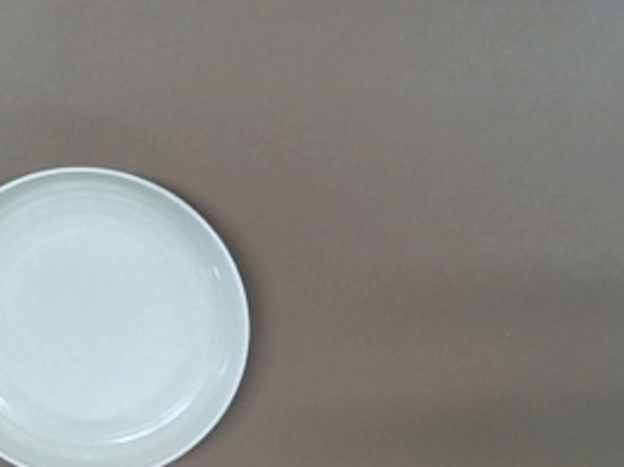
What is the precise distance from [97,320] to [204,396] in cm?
8.3

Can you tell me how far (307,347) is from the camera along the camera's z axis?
554 mm

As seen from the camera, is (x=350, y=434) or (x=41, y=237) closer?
(x=41, y=237)

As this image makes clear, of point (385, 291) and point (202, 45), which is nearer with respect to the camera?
point (202, 45)

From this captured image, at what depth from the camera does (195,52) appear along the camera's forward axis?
20.46 inches

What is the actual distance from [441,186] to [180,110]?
0.166 metres

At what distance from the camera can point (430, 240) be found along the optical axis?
1.813 feet

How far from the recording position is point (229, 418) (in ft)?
1.821

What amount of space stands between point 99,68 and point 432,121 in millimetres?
201

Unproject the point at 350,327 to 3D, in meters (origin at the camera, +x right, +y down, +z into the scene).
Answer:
(0.023, 0.061, 0.555)

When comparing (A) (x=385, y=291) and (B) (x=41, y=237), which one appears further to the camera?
(A) (x=385, y=291)

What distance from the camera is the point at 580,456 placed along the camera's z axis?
58.6cm

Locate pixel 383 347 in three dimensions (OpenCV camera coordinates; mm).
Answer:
(45, 74, 560)

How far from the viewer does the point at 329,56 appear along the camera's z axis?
0.530 meters

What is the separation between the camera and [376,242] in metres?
0.549

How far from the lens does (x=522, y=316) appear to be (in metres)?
0.567

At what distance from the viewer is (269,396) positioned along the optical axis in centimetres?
55.6

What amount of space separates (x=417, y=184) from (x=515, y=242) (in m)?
0.073

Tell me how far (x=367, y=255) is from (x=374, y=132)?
75 millimetres

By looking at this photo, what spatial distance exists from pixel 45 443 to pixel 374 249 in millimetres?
243

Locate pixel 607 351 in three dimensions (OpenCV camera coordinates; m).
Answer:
(0.189, 0.078, 0.577)
